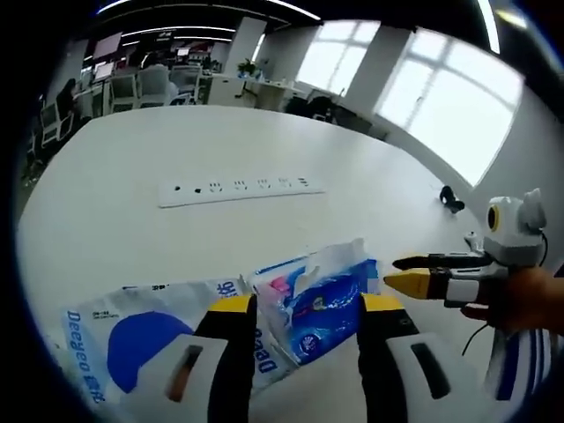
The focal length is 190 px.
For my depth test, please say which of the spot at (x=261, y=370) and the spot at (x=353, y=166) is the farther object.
That's the spot at (x=353, y=166).

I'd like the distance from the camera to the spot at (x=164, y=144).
Maybe 305 millimeters.

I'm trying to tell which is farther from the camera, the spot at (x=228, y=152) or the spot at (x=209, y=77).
Farther: the spot at (x=209, y=77)

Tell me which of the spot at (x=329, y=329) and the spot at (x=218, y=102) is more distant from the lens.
Farther: the spot at (x=218, y=102)

